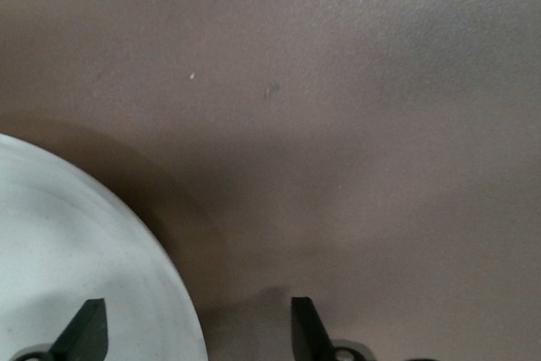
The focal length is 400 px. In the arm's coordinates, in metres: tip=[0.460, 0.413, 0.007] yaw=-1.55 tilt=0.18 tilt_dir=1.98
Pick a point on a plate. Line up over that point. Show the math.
Plate: at (15, 249)
Where the gripper would land: (198, 311)
Error right in the picture: about -0.083 m
Error up in the picture: about 0.023 m
Picture right, in the arm's axes = (cos(yaw), sin(yaw)) = (cos(-1.55), sin(-1.55)) = (0.021, -1.000)
Picture up, in the arm's axes = (-sin(yaw), cos(yaw)) = (1.000, 0.021)
Move = error right * picture right + error up * picture up = -0.083 * (0.021, -1.000) + 0.023 * (1.000, 0.021) = (0.021, 0.083) m
Target = tip + move = (0.460, 0.413) + (0.021, 0.083) = (0.481, 0.496) m
Distance to move = sqrt(0.021^2 + 0.083^2) = 0.086 m
Lined up already (within 0.02 m)? 0.086 >= 0.02, so no
